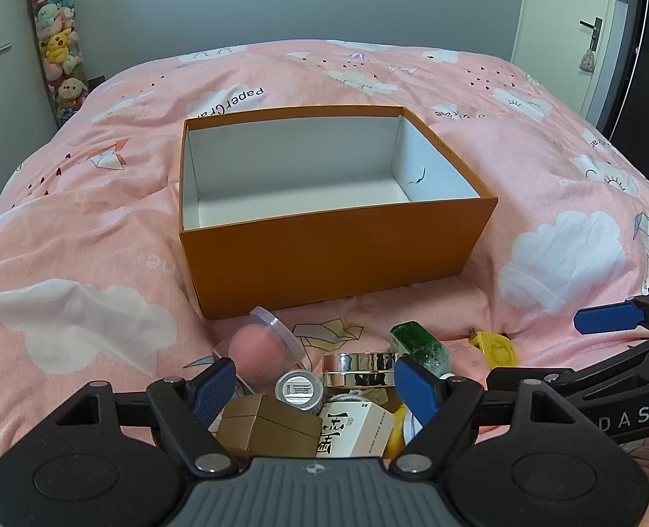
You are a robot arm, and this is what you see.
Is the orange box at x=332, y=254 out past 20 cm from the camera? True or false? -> true
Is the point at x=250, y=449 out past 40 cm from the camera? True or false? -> false
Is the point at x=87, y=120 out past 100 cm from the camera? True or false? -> false
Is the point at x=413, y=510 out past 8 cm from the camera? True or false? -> false
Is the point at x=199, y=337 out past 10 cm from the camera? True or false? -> true
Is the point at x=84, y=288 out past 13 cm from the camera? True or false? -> true
